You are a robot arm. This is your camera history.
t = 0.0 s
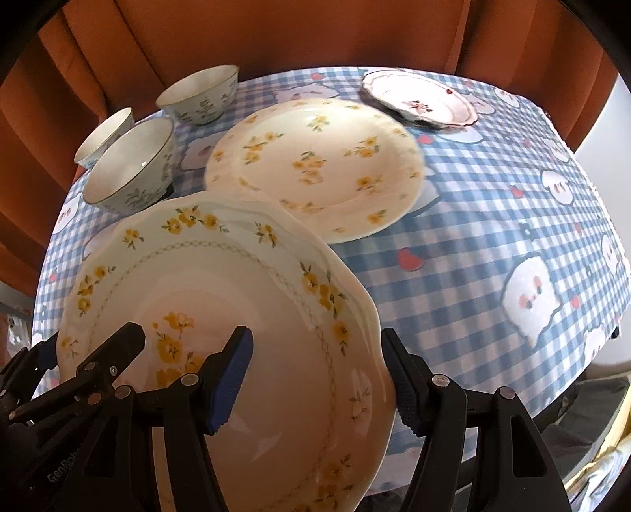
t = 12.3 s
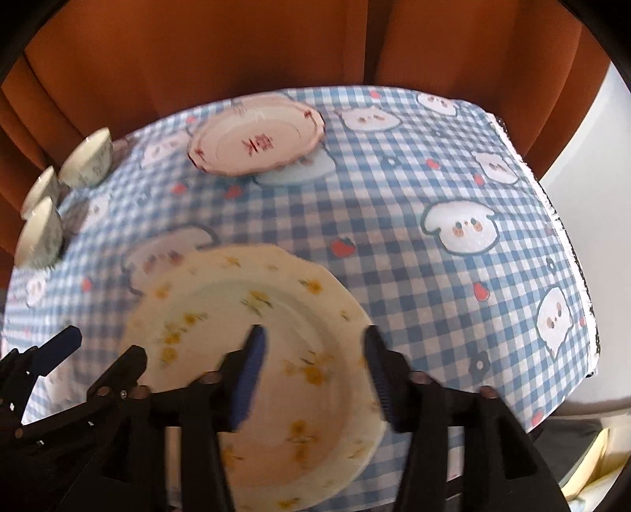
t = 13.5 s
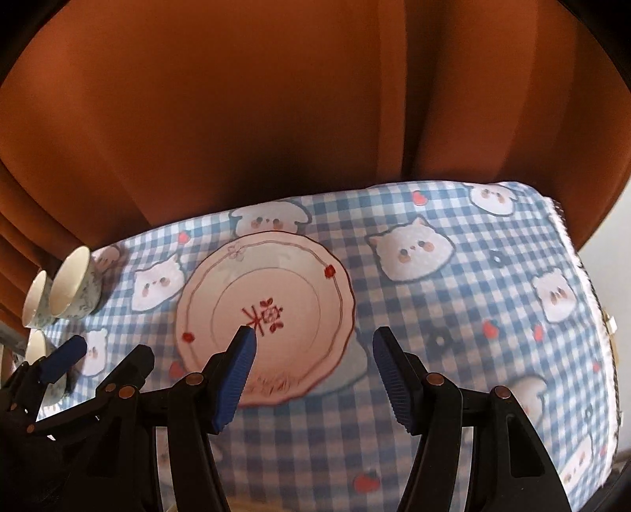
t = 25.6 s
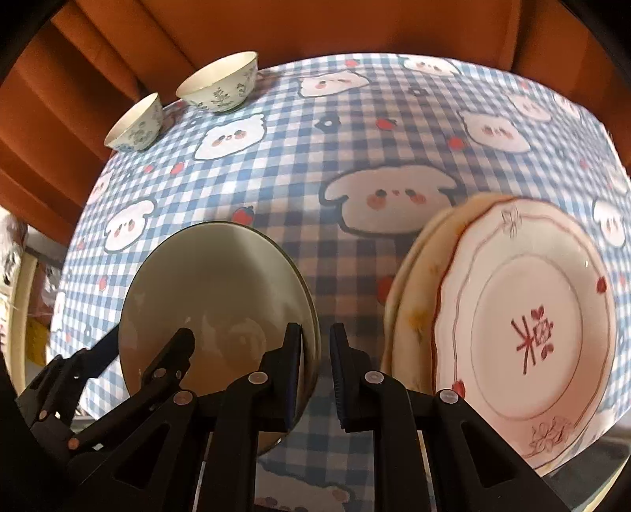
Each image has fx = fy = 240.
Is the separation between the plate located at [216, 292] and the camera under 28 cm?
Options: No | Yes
Yes
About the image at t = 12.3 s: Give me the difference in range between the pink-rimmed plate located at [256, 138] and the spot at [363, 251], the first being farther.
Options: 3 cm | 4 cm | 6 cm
6 cm
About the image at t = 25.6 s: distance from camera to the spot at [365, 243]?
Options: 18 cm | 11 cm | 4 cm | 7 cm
18 cm
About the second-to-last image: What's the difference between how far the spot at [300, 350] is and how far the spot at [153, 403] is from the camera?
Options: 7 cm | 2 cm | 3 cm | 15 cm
15 cm
